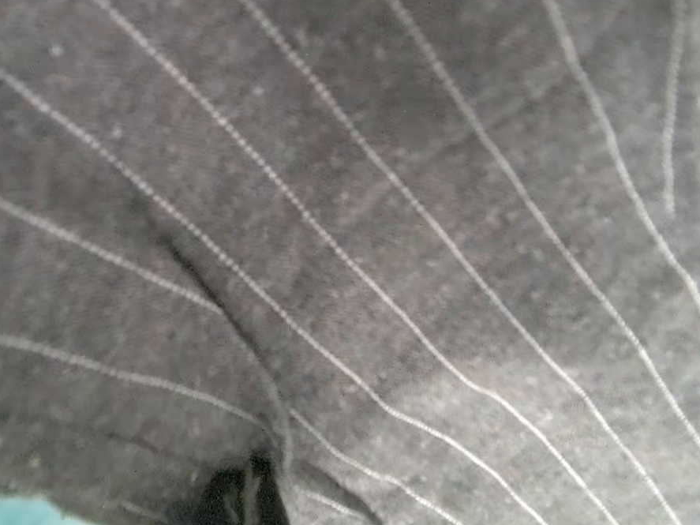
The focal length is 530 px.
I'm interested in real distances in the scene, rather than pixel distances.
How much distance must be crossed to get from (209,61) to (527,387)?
84 millimetres

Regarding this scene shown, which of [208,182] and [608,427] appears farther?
[608,427]

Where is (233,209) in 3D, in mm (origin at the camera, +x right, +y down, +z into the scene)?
(-19, -8, 80)

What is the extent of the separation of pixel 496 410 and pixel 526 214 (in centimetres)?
4.2

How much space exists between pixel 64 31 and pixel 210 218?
32mm

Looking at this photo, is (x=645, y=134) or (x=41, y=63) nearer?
(x=41, y=63)

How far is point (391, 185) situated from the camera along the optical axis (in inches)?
3.39

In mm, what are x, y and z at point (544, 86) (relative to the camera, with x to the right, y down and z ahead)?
(25, -23, 77)

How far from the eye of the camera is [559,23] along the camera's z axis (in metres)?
0.072

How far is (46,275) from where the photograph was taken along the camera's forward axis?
0.068 metres

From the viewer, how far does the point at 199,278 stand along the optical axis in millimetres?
83

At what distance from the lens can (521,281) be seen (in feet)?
0.328

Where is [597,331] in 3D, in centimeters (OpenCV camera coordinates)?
(4.3, 1.1, 10.9)

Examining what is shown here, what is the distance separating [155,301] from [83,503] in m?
0.035

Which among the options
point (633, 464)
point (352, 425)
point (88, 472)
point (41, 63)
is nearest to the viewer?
point (41, 63)

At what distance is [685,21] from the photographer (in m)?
0.077

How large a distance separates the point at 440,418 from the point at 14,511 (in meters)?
0.079

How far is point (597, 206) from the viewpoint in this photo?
9.2 centimetres

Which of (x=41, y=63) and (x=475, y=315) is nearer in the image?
(x=41, y=63)

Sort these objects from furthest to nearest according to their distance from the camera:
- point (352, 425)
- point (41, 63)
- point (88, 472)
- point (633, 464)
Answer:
point (633, 464), point (352, 425), point (88, 472), point (41, 63)

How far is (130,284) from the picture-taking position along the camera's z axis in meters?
0.076

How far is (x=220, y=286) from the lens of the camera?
0.085 m

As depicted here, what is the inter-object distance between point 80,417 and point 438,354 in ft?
0.209
